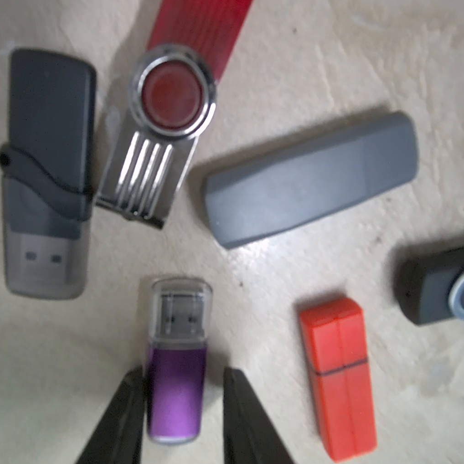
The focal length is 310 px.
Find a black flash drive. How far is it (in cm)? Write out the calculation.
Position in the image: (44, 157)
Edge pixels: (3, 173), (90, 175)
Size in the image = sqrt((90 - 3)^2 + (175 - 173)^2) = 87 px
Actual size ≈ 1.9 cm
Distance = focal length * actual size / size in the image = 310 * 1.9 / 87 = 6.8 cm
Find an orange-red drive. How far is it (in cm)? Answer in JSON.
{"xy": [333, 324], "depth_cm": 8.8}
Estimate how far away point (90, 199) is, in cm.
7.3
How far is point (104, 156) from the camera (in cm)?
7.4
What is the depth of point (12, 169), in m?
0.07
